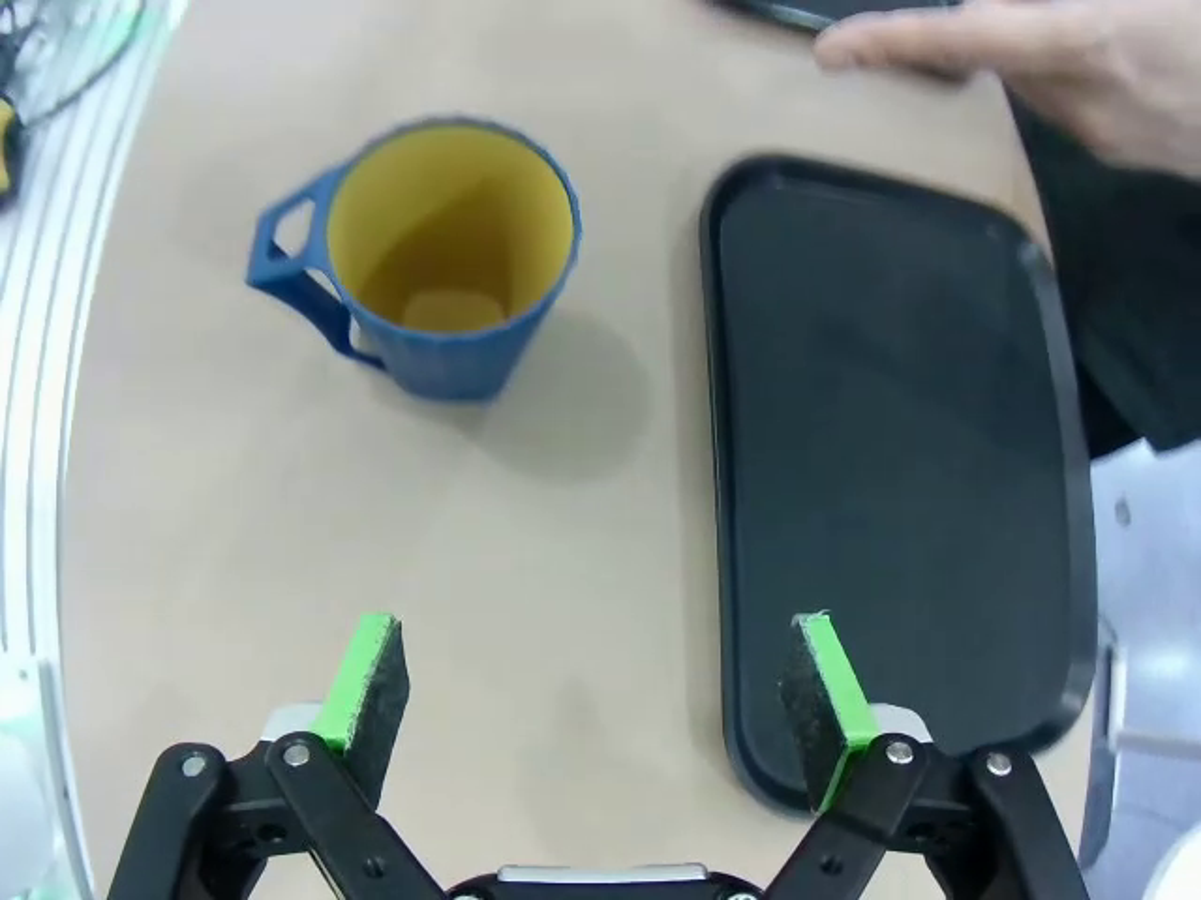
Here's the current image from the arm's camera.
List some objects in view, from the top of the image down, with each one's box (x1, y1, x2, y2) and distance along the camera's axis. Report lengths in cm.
1. blue mug: [246, 118, 582, 401], 27.2 cm
2. black tray: [700, 158, 1096, 808], 34.2 cm

